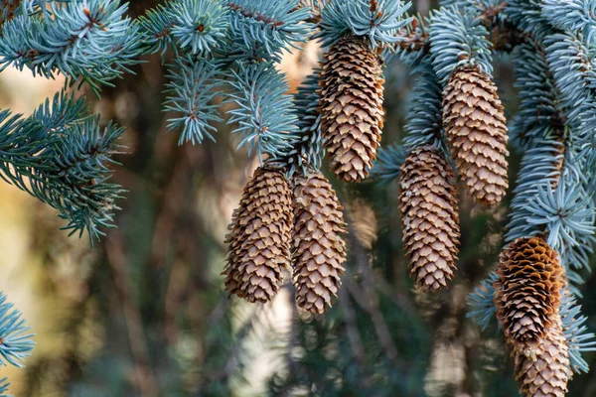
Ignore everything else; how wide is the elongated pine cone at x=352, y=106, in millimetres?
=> Roughly 36 millimetres
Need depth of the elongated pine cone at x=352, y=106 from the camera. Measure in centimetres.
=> Roughly 51.3 centimetres
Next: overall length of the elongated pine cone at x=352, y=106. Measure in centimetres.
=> Roughly 8.4 centimetres
